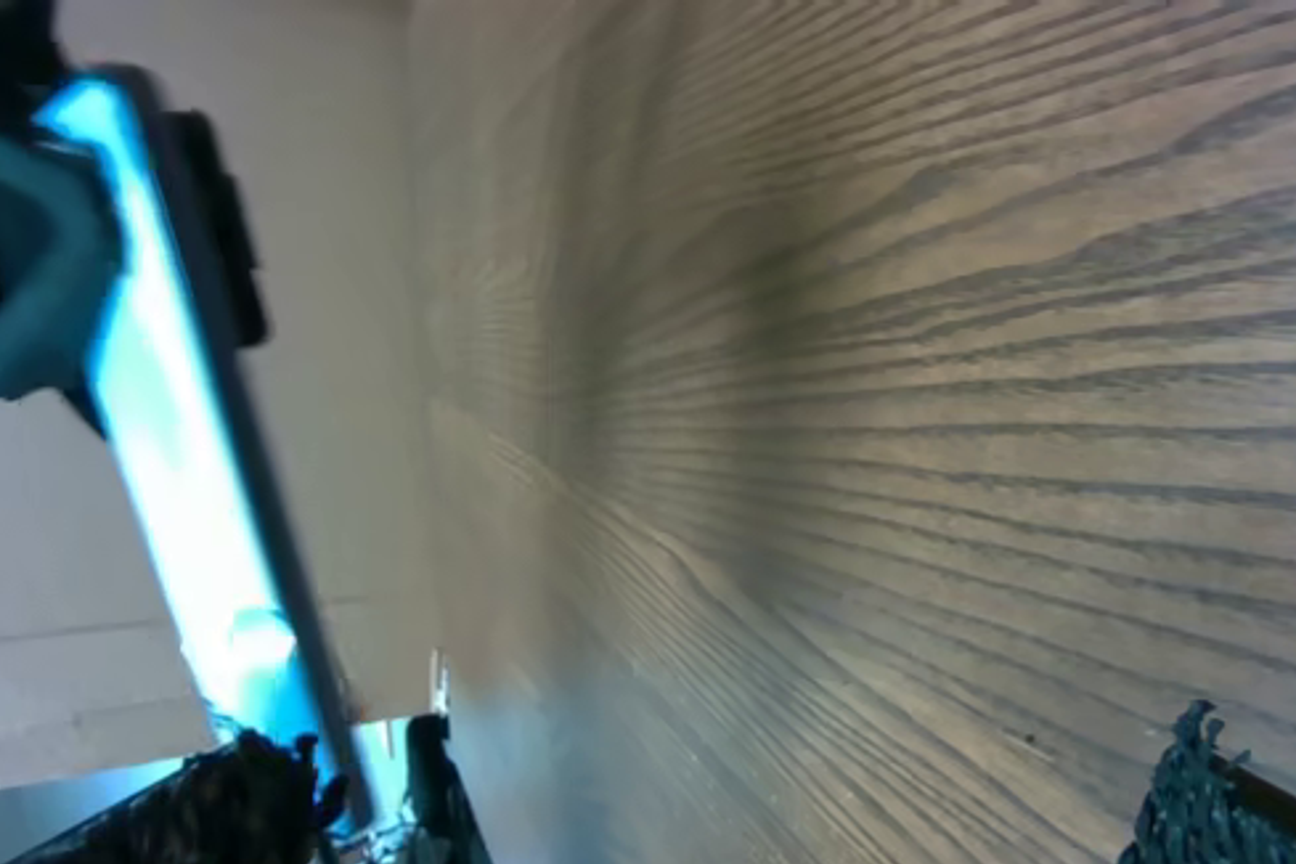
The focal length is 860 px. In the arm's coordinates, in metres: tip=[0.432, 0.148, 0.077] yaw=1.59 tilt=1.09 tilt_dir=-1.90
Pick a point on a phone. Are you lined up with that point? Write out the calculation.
Phone: pixel (168, 388)
Spot straight below the gripper: (1218, 660)
Offset right in the image ~ -0.116 m
Offset up in the image ~ 0.042 m
Image right, in the arm's axes = (cos(yaw), sin(yaw)) = (cos(1.59), sin(1.59)) = (-0.019, 1.000)
Image up, in the arm's axes = (-sin(yaw), cos(yaw)) = (-1.000, -0.019)
Move = offset right * image right + offset up * image up = -0.116 * (-0.019, 1.000) + 0.042 * (-1.000, -0.019) = (-0.040, -0.117) m
Goal = tip + move = (0.432, 0.148) + (-0.040, -0.117) = (0.392, 0.031) m
Length of the move = sqrt((-0.040)**2 + (-0.117)**2) = 0.124 m
Lined up (within 0.02 m)? 0.124 >= 0.02, so no
